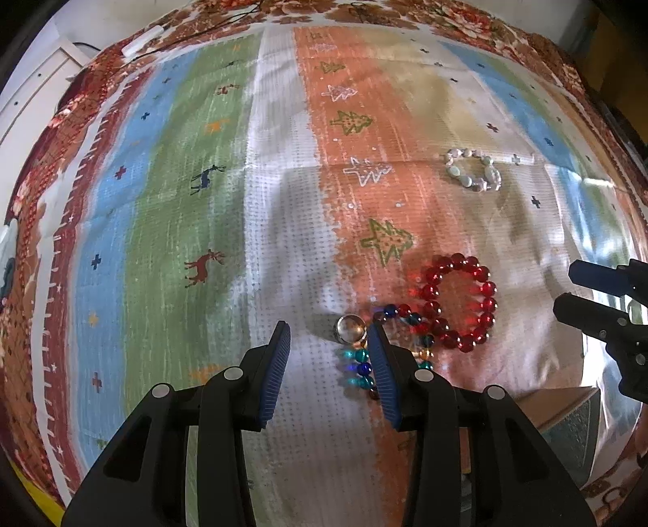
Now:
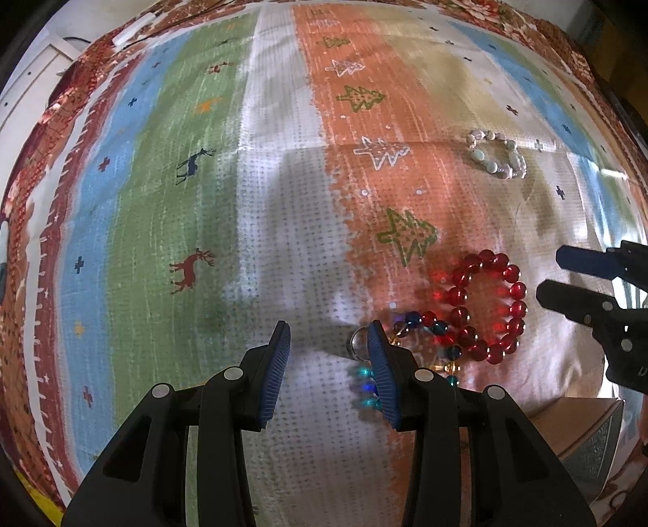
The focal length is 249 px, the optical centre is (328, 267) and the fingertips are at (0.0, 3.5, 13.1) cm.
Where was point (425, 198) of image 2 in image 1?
[403, 209]
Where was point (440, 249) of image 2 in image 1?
[415, 253]
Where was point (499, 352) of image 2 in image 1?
[470, 342]
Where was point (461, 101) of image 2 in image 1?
[443, 122]
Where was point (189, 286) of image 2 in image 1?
[201, 281]
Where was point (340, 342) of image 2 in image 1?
[328, 327]
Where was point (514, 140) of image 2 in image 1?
[491, 156]
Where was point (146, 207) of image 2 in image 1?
[162, 212]
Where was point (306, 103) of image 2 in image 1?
[304, 126]
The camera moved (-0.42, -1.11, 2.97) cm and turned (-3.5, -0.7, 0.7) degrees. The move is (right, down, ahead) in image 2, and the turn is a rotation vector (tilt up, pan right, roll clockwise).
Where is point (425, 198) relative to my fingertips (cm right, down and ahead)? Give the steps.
Same point in image 1: (403, 209)
Lens distortion: too large to triangulate
Depth ≈ 15.7 cm
Right of the camera ≈ 6.6 cm
Down from the camera ≈ -4.8 cm
Offset = (right, down, depth) - fingertips = (6.6, -4.8, 15.7) - (0.0, 3.5, 13.1) = (6.6, -8.3, 2.6) cm
Between the fingers? no
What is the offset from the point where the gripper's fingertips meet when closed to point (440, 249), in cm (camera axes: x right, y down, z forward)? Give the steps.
Same point in image 1: (415, 253)
Lens distortion: too large to triangulate
Depth ≈ 14.7 cm
Right of the camera ≈ 7.1 cm
Down from the camera ≈ -1.2 cm
Offset = (right, down, depth) - fingertips = (7.1, -1.2, 14.7) - (0.0, 3.5, 13.1) = (7.1, -4.7, 1.6) cm
Between the fingers? no
